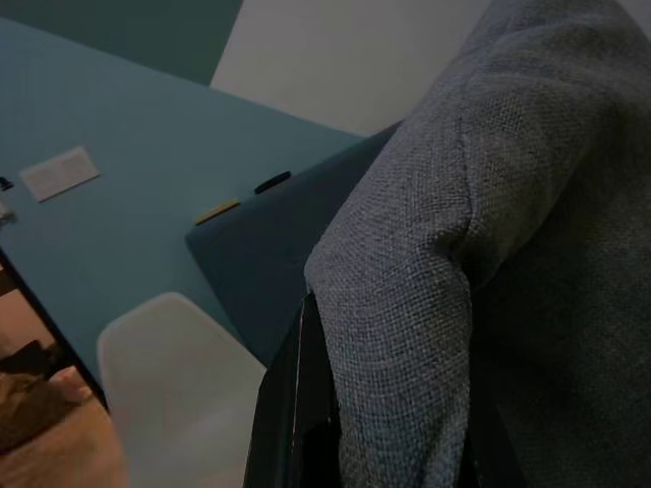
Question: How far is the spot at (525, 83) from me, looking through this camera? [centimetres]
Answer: 8.9 cm

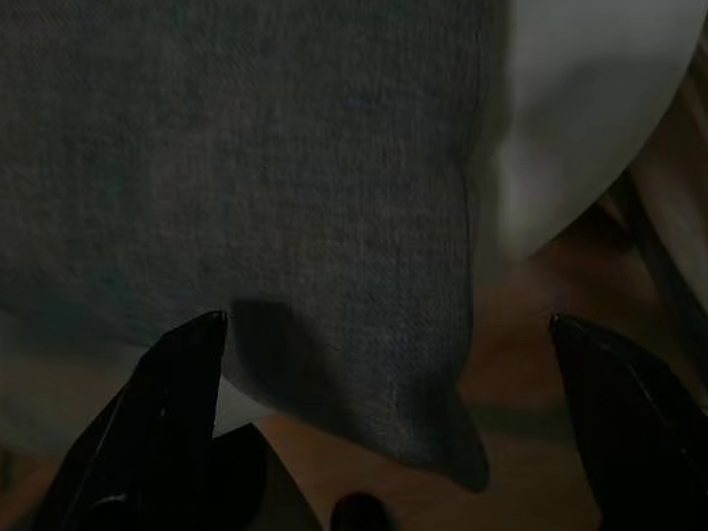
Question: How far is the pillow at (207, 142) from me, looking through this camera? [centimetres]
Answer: 10.2 cm

